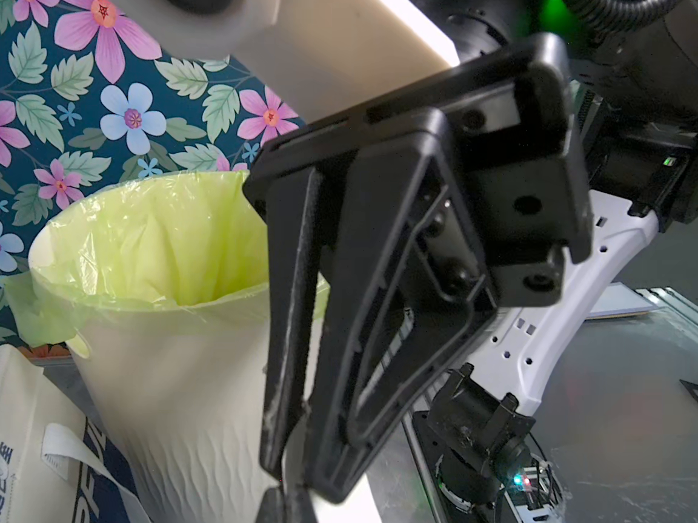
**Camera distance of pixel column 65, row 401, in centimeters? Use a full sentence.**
Along the camera's viewing axis, pixel column 65, row 401 is 28.7 centimeters out.

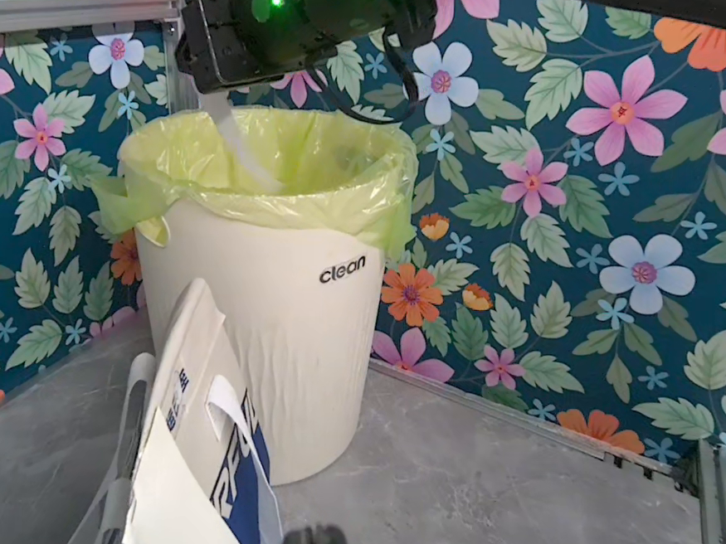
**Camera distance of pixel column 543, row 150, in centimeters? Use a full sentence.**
Along the camera's viewing axis, pixel column 543, row 150 is 63.1 centimeters out.

